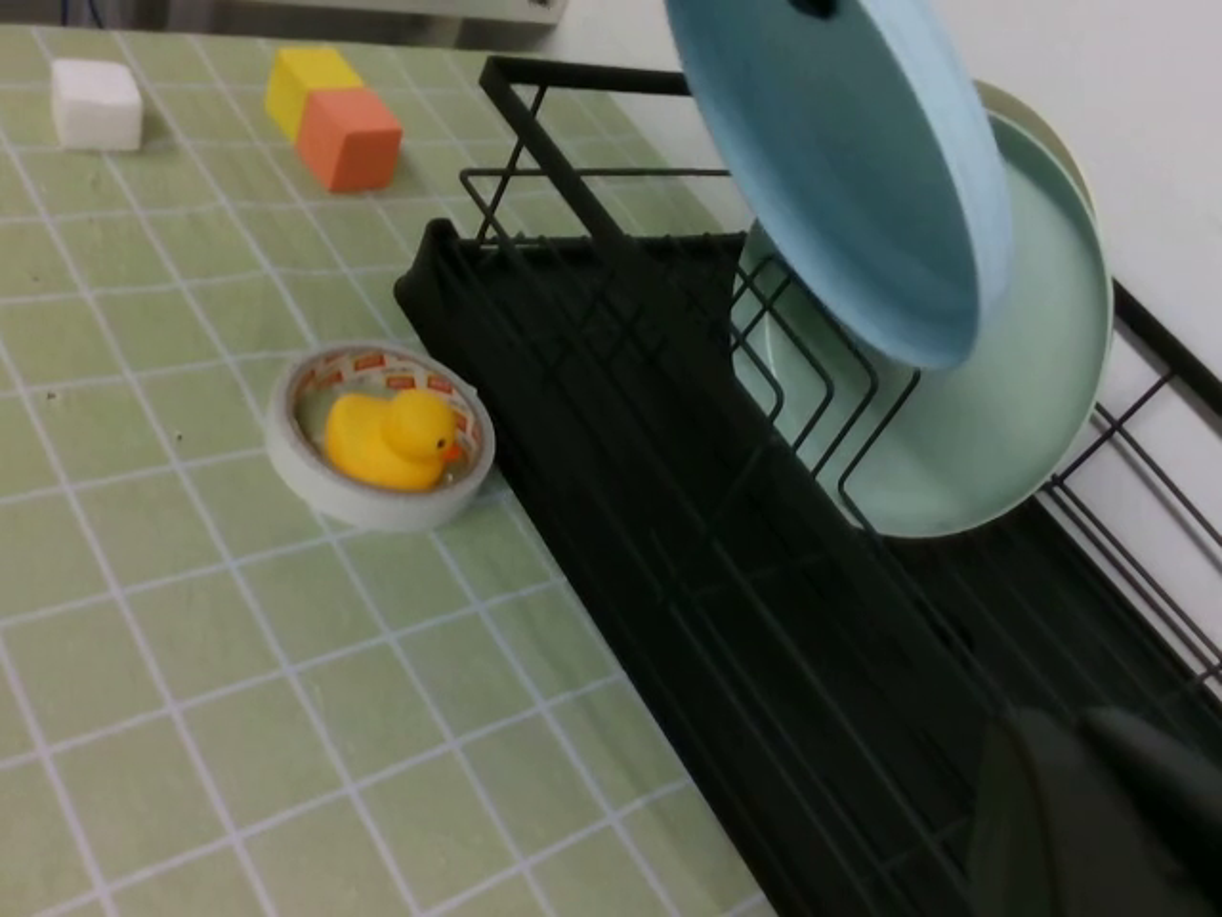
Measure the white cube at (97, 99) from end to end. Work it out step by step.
Physical size ≈ 3.9 cm
Endpoints: (97, 62), (97, 149)
Size in the image = 149 − 62 = 87 px
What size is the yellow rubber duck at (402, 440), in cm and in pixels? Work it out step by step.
Physical size ≈ 5.2 cm
Endpoints: (325, 440), (455, 440)
Size in the image = 455 − 325 = 130 px
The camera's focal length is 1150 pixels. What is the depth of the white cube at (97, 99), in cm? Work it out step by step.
Distance = focal length × physical size / size in the image = 1150 × 3.9 / 87 = 51.6 cm
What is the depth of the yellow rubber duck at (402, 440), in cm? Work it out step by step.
Distance = focal length × physical size / size in the image = 1150 × 5.2 / 130 = 46.0 cm
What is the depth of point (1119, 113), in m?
0.57
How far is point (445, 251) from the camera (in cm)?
53.8
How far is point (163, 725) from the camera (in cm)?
37.8
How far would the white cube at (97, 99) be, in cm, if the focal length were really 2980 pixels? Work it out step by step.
Distance = focal length × physical size / size in the image = 2980 × 3.9 / 87 = 133.6 cm
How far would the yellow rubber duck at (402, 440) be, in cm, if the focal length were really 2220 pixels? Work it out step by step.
Distance = focal length × physical size / size in the image = 2220 × 5.2 / 130 = 88.8 cm
